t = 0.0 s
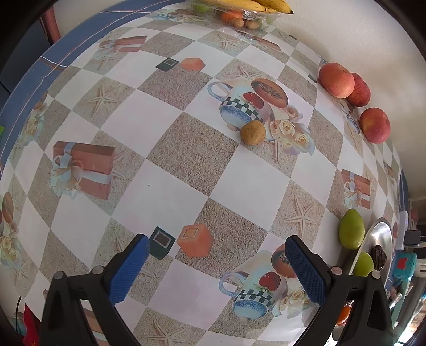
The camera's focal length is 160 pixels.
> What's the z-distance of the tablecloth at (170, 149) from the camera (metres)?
Roughly 0.141 m.
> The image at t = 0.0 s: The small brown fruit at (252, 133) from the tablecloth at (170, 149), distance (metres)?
Roughly 0.077 m.
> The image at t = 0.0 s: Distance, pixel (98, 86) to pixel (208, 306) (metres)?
Roughly 0.274 m.
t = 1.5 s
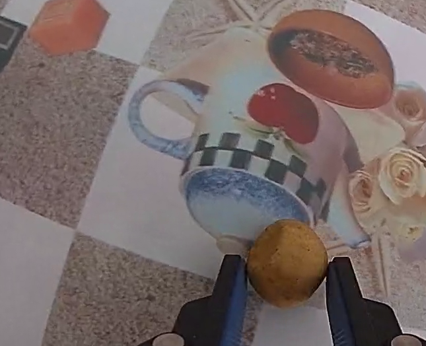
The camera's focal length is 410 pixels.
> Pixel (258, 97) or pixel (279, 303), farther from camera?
Pixel (258, 97).
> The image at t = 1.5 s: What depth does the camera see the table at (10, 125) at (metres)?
Roughly 0.132 m.
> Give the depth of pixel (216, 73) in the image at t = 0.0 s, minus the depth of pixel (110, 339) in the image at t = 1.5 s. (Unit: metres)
0.044 m.
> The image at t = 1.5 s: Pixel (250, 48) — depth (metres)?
Roughly 0.145 m.
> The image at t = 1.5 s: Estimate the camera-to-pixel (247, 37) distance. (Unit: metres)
Roughly 0.146 m.
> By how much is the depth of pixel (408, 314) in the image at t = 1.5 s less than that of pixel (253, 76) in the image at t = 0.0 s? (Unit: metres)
0.044 m.
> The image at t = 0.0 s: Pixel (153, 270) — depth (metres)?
Roughly 0.121 m.
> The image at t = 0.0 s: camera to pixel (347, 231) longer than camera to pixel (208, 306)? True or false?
True.
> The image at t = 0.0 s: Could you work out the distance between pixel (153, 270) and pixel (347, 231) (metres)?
Roughly 0.218 m.
